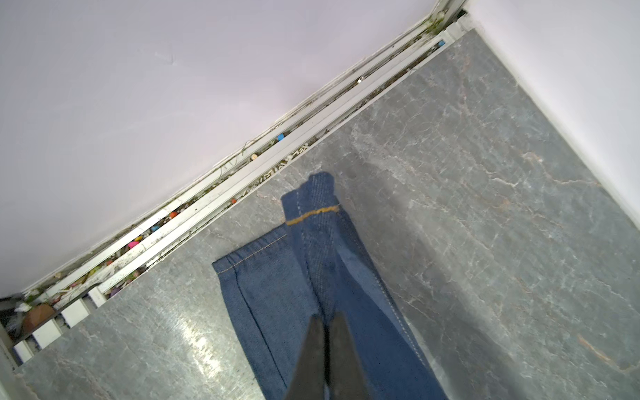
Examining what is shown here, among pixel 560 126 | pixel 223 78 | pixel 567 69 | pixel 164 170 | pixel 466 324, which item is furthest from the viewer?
pixel 560 126

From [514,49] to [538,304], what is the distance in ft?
1.158

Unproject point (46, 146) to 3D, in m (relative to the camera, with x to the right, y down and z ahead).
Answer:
(-0.191, -0.035, 0.164)

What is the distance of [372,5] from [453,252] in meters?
0.306

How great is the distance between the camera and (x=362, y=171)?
313 millimetres

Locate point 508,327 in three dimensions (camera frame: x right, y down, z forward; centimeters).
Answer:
(24.4, 15.4, 30.6)

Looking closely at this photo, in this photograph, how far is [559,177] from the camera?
0.354m

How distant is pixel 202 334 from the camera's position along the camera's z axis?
259mm

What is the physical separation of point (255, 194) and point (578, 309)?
1.509 feet

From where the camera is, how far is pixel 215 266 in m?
0.271

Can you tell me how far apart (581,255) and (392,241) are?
0.942 ft

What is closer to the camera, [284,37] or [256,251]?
[284,37]

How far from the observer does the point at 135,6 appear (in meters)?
0.133

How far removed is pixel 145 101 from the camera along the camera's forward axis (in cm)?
18.6

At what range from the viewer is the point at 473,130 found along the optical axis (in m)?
0.347

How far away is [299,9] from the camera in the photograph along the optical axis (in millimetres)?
211

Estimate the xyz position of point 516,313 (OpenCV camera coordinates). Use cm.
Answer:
(25.8, 13.9, 31.0)

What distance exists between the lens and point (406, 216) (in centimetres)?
31.1

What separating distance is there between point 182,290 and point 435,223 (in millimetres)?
318

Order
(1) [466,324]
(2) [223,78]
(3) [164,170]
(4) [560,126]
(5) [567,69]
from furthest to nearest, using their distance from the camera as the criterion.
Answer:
(4) [560,126]
(5) [567,69]
(1) [466,324]
(3) [164,170]
(2) [223,78]

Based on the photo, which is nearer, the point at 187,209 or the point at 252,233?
the point at 252,233

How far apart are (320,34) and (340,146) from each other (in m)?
0.122

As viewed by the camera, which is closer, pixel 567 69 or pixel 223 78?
pixel 223 78
